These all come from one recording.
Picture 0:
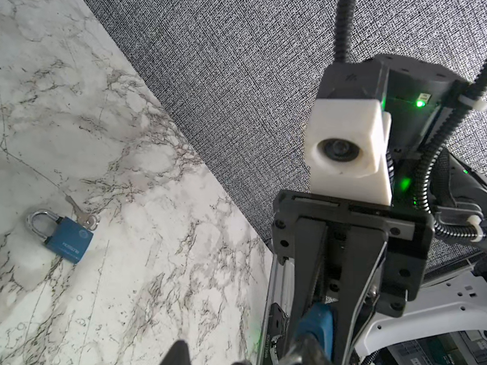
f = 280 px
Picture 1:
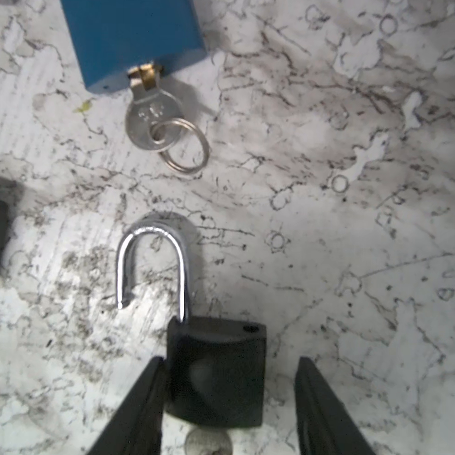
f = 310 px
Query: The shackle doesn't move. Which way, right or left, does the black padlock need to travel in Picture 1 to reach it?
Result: Left
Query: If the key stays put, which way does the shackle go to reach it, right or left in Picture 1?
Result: Right
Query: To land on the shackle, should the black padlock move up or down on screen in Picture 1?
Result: Up
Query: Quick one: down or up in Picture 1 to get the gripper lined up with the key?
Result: Down
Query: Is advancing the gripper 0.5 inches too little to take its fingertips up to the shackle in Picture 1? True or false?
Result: True
